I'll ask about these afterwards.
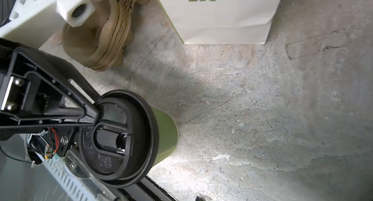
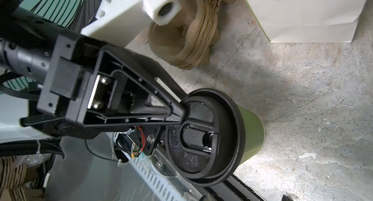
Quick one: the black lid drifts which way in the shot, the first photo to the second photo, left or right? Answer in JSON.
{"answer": "right"}

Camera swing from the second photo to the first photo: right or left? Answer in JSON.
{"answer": "right"}

